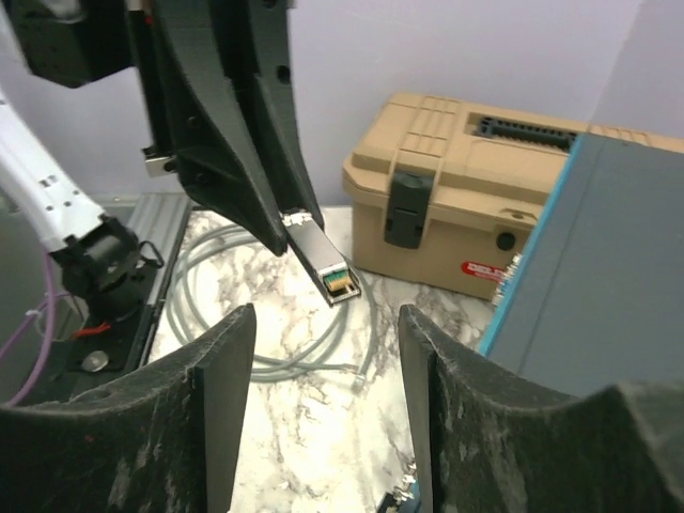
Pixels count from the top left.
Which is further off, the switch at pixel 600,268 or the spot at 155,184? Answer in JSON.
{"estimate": "spot at 155,184"}
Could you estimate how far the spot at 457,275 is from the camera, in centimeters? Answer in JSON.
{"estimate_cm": 60.4}
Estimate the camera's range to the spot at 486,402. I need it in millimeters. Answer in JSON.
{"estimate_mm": 63}
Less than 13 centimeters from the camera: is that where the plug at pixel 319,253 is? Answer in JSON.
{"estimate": false}
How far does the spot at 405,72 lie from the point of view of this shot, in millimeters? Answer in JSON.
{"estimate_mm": 677}
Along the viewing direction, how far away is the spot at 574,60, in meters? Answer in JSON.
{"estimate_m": 0.692}
